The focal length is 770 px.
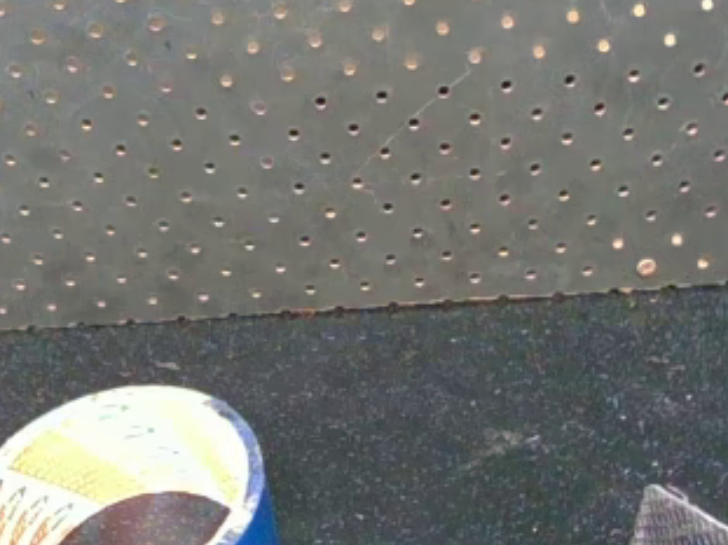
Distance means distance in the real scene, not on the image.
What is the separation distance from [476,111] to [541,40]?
0.04m

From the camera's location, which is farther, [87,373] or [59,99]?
[87,373]

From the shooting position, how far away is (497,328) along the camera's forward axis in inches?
13.94

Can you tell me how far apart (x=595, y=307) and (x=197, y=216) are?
0.19m

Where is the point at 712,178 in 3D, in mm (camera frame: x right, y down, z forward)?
(147, -40, 343)

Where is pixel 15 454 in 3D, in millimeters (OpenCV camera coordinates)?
(-112, 59, 235)

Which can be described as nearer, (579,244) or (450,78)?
(450,78)

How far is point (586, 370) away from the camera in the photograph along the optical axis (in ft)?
1.07

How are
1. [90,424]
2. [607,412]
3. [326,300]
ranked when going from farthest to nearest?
1. [326,300]
2. [607,412]
3. [90,424]

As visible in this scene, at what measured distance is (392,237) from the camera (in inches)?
13.87

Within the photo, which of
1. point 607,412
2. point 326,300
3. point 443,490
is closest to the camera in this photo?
point 443,490

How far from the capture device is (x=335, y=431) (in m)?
0.31

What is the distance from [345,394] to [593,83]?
0.16m

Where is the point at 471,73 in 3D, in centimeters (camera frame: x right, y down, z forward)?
(4.3, -8.1, 31.7)

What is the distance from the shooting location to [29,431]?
24.0 centimetres

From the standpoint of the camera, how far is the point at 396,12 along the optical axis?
30.4cm

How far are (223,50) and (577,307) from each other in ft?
0.64

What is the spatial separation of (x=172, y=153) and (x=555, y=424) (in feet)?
0.64

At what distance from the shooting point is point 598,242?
35.6cm

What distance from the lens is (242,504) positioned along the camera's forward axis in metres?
0.22

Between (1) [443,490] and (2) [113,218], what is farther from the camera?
(2) [113,218]

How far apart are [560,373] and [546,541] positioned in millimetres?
84

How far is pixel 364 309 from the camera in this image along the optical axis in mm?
371
